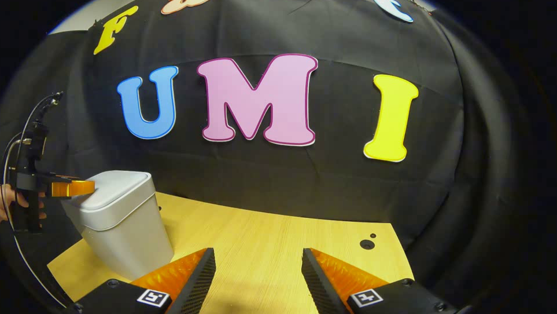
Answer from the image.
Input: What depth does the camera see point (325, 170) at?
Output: Point (325, 170) sits about 22.1 inches away.
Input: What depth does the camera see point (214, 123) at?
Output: Point (214, 123) sits about 21.5 inches away.
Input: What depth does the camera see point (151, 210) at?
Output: Point (151, 210) sits about 13.0 inches away.
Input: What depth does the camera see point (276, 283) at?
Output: Point (276, 283) sits about 14.0 inches away.
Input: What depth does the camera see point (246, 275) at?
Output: Point (246, 275) sits about 14.7 inches away.
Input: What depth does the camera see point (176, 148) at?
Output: Point (176, 148) sits about 24.1 inches away.
